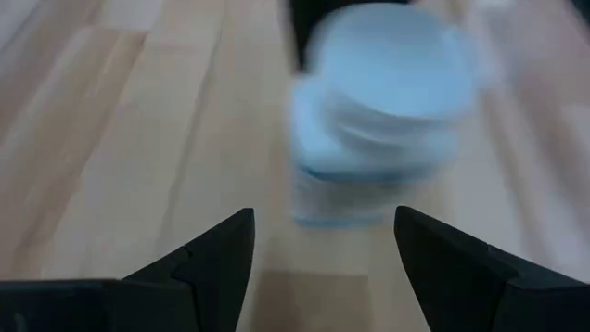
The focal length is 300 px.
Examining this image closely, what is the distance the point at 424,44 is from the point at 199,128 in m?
0.120

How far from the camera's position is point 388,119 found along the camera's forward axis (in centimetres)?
7.3

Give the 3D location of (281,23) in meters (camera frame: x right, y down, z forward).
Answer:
(-0.010, -0.102, 0.215)

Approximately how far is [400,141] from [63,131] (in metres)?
0.168

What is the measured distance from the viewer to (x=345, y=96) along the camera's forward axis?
7.4 cm

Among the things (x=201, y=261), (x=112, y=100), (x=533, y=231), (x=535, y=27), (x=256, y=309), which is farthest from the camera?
(x=535, y=27)

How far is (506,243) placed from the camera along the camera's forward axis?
138mm

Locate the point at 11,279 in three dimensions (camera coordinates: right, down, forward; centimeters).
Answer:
(-11.3, 4.5, 11.9)

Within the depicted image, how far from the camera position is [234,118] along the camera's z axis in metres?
0.168

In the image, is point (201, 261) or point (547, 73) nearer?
point (201, 261)

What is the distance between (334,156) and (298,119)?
1.6 centimetres

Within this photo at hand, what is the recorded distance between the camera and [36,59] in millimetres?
182

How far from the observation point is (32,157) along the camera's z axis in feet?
0.485

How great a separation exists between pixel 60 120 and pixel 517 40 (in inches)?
12.03

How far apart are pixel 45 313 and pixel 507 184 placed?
0.186 metres

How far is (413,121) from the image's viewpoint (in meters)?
0.073

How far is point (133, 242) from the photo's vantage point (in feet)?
0.424

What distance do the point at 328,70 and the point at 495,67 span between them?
18.7 cm

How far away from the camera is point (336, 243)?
0.134 meters

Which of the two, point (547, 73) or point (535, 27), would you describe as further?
point (535, 27)

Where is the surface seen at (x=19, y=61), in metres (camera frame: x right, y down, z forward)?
(-0.166, -0.063, 0.180)

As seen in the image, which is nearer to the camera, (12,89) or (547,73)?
(12,89)

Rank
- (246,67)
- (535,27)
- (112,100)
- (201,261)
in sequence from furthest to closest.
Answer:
(535,27) > (246,67) > (112,100) > (201,261)
